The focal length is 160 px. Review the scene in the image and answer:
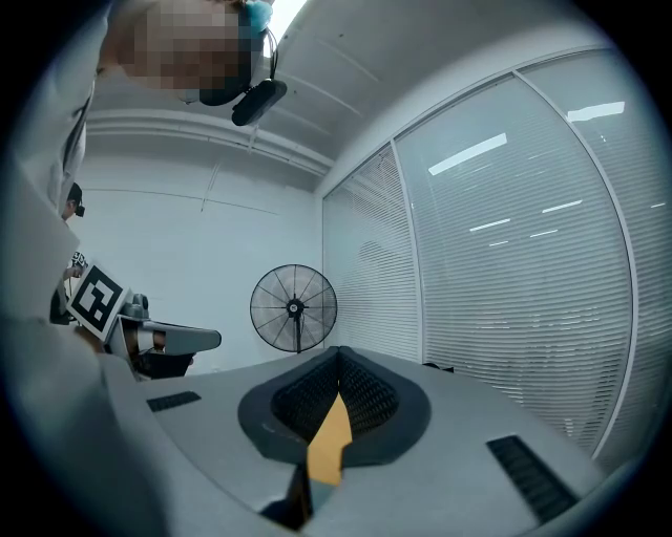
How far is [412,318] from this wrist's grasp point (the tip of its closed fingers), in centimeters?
94.1

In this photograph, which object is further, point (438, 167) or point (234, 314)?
point (234, 314)

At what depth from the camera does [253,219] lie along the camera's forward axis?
1.67m

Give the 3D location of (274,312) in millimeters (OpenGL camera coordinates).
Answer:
(-567, -395, -1335)

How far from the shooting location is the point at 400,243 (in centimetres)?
101.6

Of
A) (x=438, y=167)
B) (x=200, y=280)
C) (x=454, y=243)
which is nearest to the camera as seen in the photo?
(x=454, y=243)

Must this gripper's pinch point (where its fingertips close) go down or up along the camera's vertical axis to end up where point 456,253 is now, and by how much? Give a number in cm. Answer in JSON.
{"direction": "up", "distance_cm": 13.1}

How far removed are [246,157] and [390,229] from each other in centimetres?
214.4

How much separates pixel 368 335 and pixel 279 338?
769mm

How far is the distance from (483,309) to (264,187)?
240.2 centimetres

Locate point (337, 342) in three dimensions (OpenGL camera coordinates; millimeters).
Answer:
(-4, -712, -1431)

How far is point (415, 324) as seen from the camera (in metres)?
0.86

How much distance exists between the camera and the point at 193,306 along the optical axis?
46.25 inches

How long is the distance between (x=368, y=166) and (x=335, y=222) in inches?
26.25

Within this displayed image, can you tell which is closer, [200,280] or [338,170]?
[200,280]

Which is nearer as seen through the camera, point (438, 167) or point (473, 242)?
point (473, 242)

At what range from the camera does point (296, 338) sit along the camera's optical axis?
4.517 ft

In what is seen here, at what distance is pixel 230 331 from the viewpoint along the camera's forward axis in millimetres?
1313

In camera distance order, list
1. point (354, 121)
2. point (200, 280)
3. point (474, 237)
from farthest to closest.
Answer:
point (354, 121), point (200, 280), point (474, 237)

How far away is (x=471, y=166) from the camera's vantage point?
64.1 centimetres

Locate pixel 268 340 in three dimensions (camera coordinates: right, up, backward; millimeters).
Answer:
(-584, -608, -1199)

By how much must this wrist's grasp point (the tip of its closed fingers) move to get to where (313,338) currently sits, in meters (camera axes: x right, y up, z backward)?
(-0.220, -0.598, -1.278)

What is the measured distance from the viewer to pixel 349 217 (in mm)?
1507

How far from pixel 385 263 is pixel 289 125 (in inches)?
97.59

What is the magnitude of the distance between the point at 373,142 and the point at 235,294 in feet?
6.72

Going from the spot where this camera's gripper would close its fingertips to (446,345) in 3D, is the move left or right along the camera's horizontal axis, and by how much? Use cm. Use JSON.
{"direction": "right", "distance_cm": 58.5}

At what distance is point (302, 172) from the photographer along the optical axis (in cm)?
219.6
